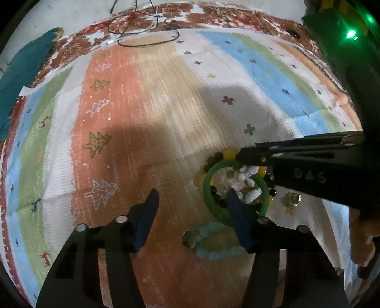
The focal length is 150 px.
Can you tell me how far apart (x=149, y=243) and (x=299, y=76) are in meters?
0.478

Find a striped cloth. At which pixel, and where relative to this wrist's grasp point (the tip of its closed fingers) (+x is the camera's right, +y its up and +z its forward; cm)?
(166, 99), offset (-3.6, 11.5, 6.3)

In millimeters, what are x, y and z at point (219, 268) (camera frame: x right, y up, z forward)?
(26, -109, 110)

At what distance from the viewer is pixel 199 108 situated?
18.9cm

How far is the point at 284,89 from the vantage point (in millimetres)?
230

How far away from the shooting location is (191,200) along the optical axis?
14.0 cm

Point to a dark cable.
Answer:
(149,44)

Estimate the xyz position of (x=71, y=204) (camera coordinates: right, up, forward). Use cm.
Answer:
(-13.9, -5.6, 11.8)

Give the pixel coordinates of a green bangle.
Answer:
(209,175)

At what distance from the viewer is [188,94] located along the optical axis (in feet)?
0.654

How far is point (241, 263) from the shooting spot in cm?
11.2

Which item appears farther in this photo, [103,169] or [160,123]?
[160,123]

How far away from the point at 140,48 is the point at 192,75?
18.2cm

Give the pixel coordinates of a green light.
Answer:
(351, 34)

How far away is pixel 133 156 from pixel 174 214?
0.077 m

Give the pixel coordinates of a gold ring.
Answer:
(293,199)

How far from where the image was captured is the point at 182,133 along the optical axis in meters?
0.171

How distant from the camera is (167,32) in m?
0.322

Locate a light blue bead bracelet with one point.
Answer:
[214, 254]

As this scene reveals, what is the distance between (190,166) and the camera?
15.5 cm

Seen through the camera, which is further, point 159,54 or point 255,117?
point 159,54

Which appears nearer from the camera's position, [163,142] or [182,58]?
[163,142]

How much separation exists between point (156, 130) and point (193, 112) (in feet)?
0.177
